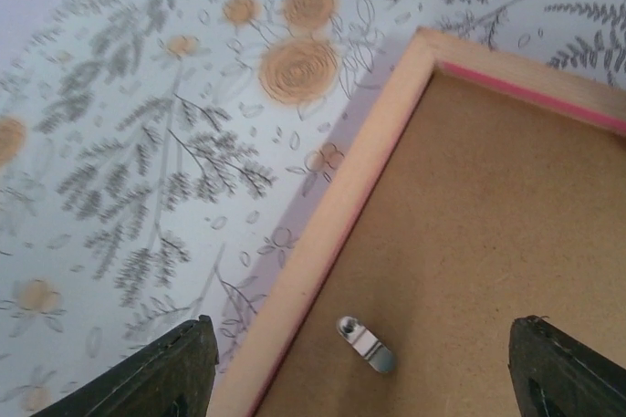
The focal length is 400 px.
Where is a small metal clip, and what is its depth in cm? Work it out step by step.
Pixel: (371, 349)
Edge pixels: (341, 318), (392, 369)
Apparent span = √((392 − 341)² + (369 − 318)²) = 72 px
Physical span ≈ 2.4 cm
Distance = focal length × physical span ÷ apparent span = 400 × 2.4 ÷ 72 = 13.3 cm
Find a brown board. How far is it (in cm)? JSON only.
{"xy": [524, 221], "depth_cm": 14.9}
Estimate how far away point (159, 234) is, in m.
0.173
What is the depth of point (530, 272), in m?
0.142
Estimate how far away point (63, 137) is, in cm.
19.7
